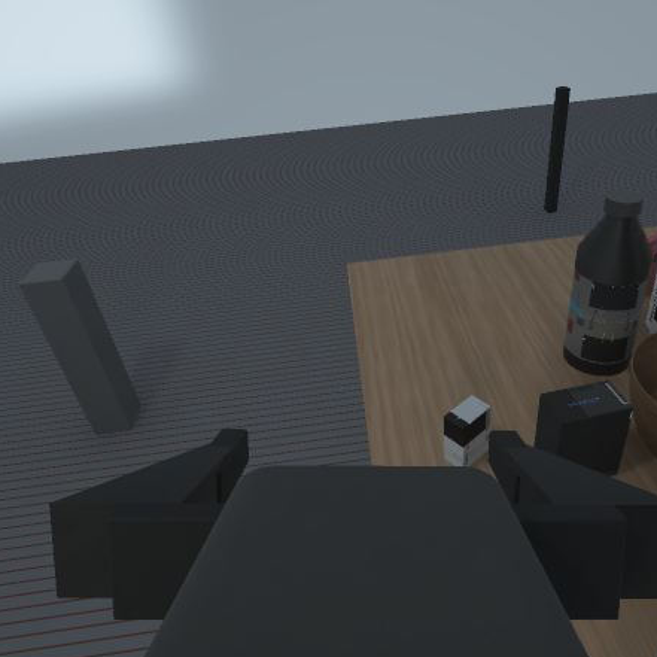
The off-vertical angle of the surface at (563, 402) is 90 deg.
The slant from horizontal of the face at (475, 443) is 90 deg.
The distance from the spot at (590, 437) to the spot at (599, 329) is 136 mm.
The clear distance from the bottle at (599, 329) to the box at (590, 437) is 92 mm.
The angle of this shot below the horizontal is 34 deg.
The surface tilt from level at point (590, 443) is 90 deg.
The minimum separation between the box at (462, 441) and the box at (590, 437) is 36 mm.
